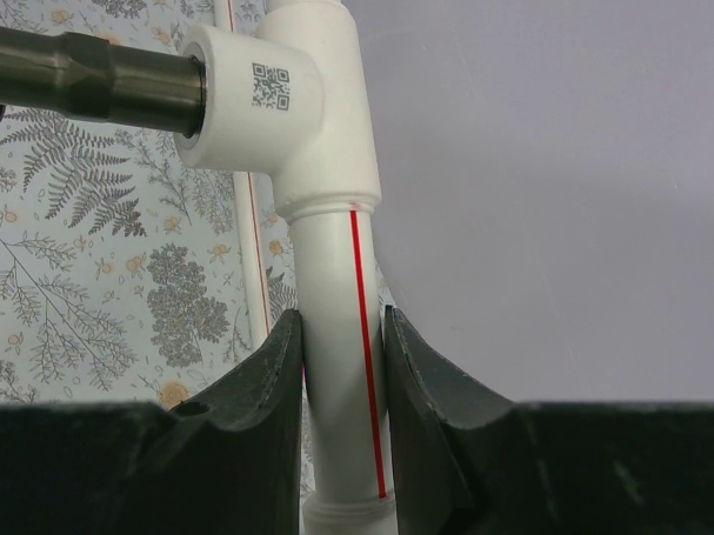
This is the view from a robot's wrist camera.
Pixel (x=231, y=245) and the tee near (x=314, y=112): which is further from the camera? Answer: pixel (x=231, y=245)
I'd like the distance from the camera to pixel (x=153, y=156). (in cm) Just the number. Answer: 49.2
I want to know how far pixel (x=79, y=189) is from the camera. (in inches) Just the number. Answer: 17.2
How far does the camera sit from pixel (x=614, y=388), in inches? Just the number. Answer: 22.3
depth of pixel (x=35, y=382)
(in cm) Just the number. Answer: 39.2
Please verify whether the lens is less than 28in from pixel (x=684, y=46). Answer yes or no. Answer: yes
